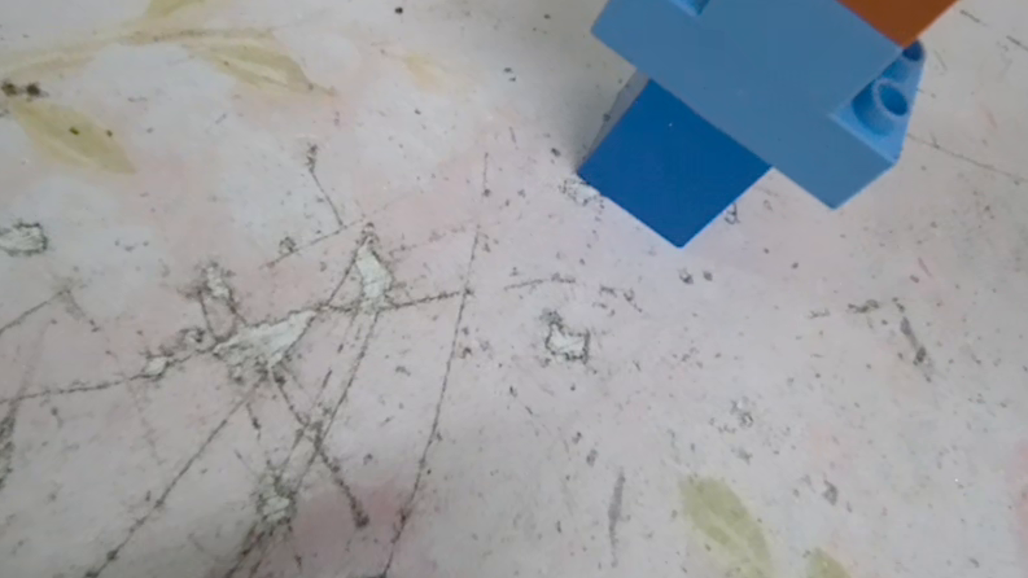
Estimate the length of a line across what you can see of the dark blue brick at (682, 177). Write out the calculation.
True span ≈ 3.2 cm
Edge pixels: (609, 124), (725, 209)
Apparent span = sqrt((725 - 609)^2 + (209 - 124)^2) = 144 px
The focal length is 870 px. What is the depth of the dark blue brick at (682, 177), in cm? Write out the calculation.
Depth = focal length * true span / apparent span = 870 * 3.2 / 144 = 19.3 cm
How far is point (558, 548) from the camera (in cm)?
17.4
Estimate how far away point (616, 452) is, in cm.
18.8
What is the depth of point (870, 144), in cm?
16.5
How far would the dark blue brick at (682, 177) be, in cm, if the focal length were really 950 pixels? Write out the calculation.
Depth = focal length * true span / apparent span = 950 * 3.2 / 144 = 21.1 cm
